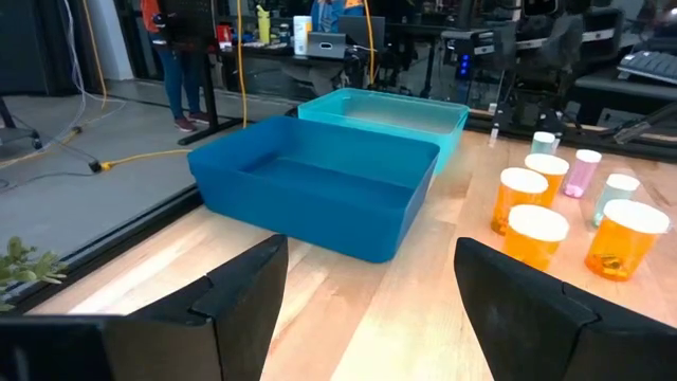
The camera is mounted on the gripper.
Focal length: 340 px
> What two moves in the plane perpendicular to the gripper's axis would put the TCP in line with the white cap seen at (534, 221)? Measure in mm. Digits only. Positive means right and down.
[156, 67]
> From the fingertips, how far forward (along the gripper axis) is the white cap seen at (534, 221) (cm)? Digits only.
17.2
